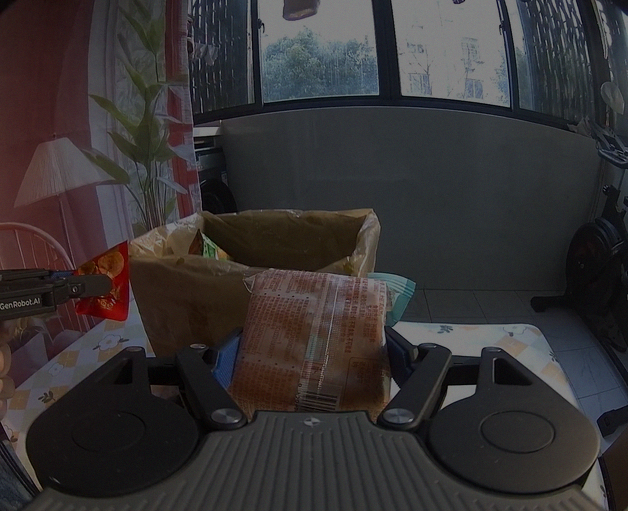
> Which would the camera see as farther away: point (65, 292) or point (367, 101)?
Point (367, 101).
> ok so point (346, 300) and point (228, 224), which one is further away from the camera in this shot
Point (228, 224).
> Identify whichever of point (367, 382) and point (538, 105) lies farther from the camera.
Point (538, 105).
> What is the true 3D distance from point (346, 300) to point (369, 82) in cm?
158.0 cm.
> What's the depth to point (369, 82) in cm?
134.3 cm.
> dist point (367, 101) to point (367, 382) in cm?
155.4 cm.
